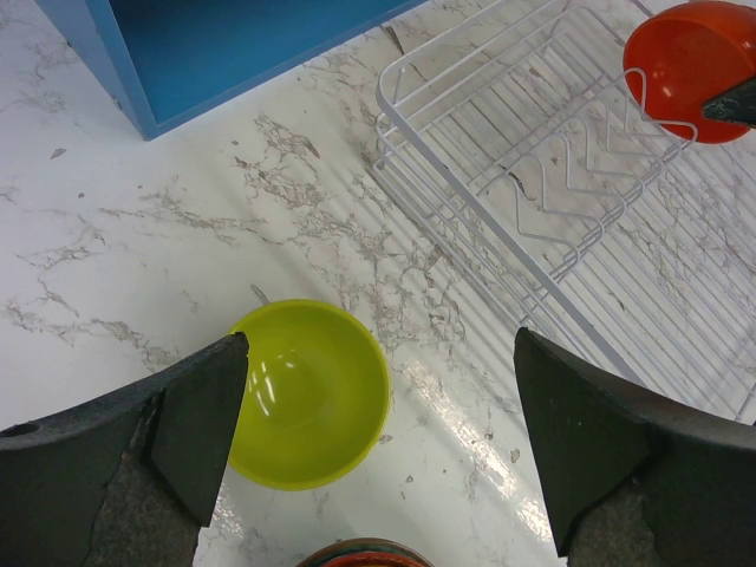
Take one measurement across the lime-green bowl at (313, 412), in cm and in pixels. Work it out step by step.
Real size ~ 11.0 cm
Edge pixels: (308, 488), (310, 300)
Size in the image = sqrt((310 - 308)**2 + (488 - 300)**2) = 188 px
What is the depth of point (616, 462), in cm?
8.4
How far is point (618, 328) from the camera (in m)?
0.410
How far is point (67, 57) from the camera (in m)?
0.360
